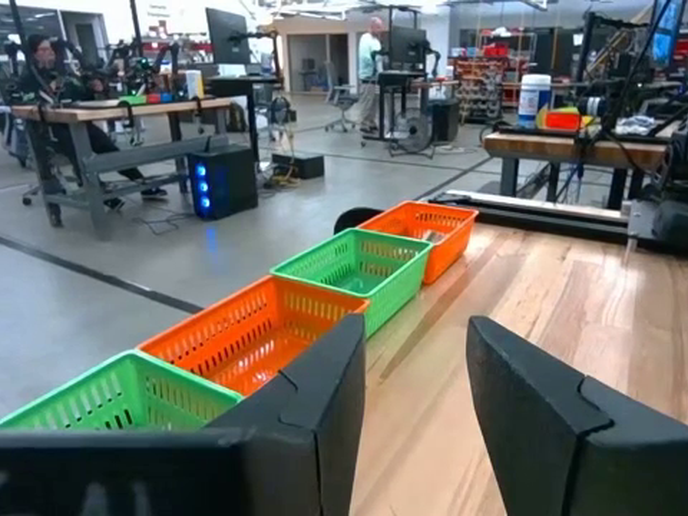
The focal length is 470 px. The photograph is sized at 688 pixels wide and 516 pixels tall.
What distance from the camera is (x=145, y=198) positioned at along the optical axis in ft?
13.351

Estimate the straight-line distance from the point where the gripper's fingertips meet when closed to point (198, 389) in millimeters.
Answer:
226

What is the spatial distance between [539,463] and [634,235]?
2.236 ft

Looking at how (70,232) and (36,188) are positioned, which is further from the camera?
(36,188)

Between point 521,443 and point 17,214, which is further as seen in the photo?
point 17,214

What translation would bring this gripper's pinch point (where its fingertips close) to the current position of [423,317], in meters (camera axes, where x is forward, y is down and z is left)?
(0.368, 0.041, -0.064)

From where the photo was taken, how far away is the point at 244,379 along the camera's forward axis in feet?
1.302

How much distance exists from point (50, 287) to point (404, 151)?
3899 millimetres

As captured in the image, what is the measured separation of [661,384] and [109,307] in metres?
2.375

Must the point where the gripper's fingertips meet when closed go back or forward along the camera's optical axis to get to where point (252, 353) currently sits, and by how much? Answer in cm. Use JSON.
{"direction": "forward", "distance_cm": 31.6}

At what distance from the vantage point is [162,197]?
4081mm

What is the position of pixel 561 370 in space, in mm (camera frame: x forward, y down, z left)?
(74, 19, -36)

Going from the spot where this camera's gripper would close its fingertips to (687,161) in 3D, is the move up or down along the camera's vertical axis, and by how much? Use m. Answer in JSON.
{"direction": "up", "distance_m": 0.143}

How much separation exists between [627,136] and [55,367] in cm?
228.6

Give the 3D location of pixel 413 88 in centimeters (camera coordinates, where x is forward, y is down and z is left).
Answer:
(533.1, -196.4, -81.3)

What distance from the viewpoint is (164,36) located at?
4.288m

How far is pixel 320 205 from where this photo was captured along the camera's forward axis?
371.2cm

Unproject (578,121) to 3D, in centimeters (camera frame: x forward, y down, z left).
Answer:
(169.5, -52.1, -89.2)

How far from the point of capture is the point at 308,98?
19.655ft

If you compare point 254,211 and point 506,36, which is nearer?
point 254,211

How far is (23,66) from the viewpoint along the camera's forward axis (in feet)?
10.616

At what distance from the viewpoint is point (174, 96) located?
3445 mm

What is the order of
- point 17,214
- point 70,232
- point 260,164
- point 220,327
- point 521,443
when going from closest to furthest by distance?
point 521,443 → point 220,327 → point 70,232 → point 17,214 → point 260,164

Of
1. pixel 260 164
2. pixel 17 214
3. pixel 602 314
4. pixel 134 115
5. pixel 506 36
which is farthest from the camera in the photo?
pixel 506 36

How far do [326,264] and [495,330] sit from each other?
43.3 centimetres

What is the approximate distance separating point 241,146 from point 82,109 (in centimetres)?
101.6

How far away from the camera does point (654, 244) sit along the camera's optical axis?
0.616 m
